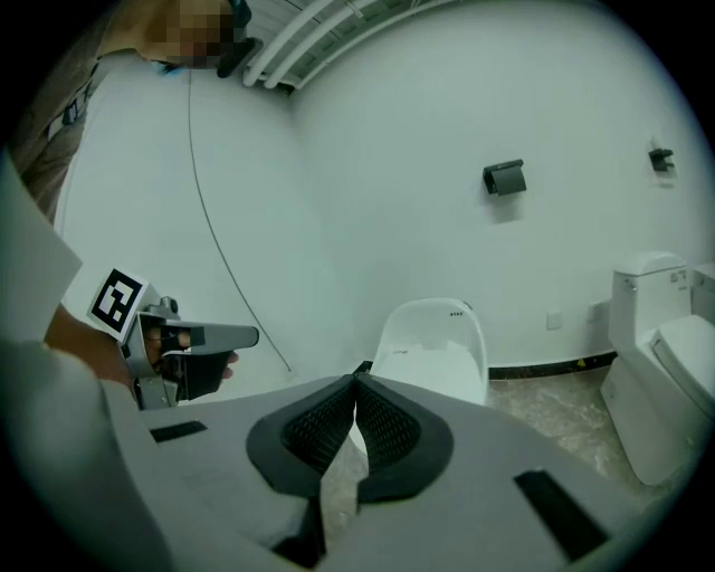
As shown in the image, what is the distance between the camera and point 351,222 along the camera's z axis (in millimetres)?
1056

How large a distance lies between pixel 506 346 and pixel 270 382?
4.051 feet

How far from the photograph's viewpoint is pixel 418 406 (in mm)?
68

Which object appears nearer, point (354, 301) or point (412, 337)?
point (412, 337)

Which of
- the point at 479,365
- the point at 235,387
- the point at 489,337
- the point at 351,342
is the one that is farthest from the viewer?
the point at 351,342

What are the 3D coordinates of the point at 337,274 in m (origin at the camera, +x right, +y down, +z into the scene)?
(-0.148, -0.086, 1.227)

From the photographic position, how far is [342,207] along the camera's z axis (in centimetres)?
106.5

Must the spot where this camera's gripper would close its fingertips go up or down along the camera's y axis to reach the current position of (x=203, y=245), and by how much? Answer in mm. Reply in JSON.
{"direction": "up", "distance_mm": 234}

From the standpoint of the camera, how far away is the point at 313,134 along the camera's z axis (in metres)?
1.032

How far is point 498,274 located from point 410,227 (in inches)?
19.82

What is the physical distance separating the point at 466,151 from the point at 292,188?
3.459 feet

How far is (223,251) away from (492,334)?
4.582 feet

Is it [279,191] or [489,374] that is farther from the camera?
[279,191]

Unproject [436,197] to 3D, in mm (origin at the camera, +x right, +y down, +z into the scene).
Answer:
(389, -443, 741)

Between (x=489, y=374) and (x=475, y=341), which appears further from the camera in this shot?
(x=489, y=374)

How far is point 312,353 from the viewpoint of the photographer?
37.42 inches

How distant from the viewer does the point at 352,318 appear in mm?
1255

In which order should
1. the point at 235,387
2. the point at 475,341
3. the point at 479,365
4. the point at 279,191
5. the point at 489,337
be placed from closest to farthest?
the point at 479,365, the point at 475,341, the point at 235,387, the point at 489,337, the point at 279,191

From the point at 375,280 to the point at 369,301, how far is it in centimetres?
15.5

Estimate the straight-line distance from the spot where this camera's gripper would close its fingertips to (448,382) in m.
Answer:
0.458

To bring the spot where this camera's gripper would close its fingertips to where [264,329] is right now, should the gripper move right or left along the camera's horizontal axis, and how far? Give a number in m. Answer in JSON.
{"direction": "left", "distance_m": 0.455}

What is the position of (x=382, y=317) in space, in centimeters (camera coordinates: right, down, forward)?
(16.3, 21.3, 110.7)

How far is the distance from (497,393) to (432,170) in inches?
48.08

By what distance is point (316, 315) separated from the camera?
1027 mm

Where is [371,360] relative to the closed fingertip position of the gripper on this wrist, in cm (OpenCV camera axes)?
(11.2, 53.1, 115.1)

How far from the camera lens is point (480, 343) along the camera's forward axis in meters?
0.470

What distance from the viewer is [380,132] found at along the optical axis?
0.781 metres
